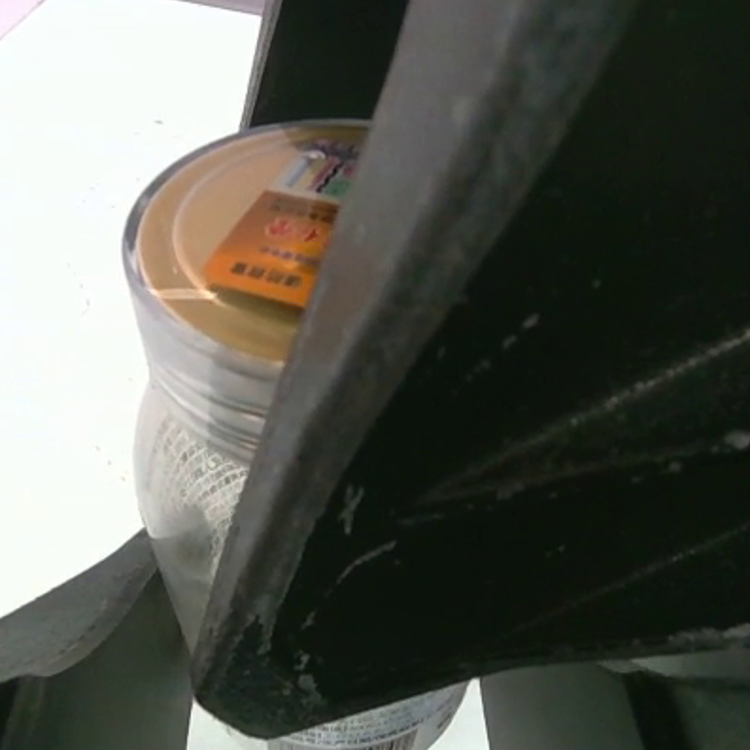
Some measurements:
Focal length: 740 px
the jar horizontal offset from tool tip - 11 mm to the left.
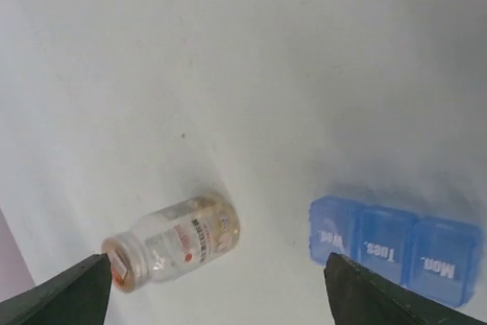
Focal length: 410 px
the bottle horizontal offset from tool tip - 25 mm to the left.
